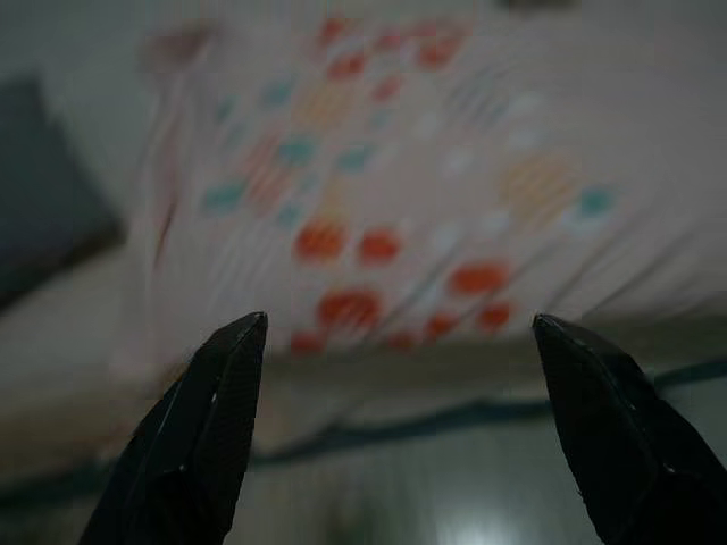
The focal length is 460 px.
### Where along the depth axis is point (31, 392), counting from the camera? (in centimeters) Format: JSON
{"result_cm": 45.2}

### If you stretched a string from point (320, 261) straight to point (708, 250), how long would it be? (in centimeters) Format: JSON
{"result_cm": 28.5}

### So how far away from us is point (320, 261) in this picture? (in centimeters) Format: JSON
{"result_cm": 34.6}

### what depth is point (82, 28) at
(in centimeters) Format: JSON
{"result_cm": 86.8}

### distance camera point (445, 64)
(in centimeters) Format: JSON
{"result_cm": 41.0}

